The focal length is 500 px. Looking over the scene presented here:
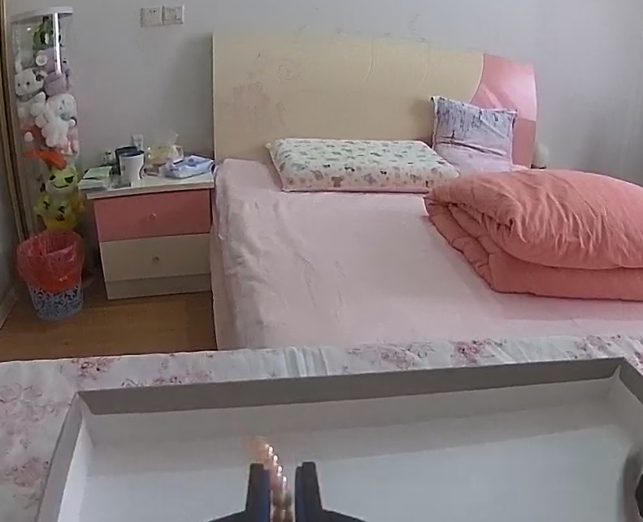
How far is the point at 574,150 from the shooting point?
2.453 metres

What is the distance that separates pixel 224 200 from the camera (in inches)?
64.51

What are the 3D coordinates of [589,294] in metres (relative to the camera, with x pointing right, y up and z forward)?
(0.670, -0.055, 1.121)

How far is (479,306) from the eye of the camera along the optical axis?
106.2 centimetres

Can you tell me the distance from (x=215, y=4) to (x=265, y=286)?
4.576ft

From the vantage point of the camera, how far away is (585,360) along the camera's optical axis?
27.6cm

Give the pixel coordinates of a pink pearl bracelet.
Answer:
[279,518]

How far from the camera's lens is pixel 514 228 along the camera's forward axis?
3.442ft

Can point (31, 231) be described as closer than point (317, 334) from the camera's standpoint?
No

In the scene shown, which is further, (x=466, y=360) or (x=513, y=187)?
(x=513, y=187)

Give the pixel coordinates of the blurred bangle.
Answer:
(636, 518)

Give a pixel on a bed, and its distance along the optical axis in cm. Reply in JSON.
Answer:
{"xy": [364, 250], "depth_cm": 127.6}

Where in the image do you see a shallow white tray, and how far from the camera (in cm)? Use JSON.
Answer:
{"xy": [153, 400], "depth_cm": 22.4}

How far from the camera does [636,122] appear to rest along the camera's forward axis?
8.111ft

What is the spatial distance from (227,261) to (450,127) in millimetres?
1250

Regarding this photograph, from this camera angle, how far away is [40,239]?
171.3cm

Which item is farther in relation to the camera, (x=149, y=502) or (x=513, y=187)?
(x=513, y=187)

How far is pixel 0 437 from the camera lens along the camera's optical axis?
22.1cm

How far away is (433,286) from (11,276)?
1.674 m

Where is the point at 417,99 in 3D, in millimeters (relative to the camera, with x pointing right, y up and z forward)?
(420, 717, 2088)

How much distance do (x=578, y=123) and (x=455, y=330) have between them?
6.695 ft
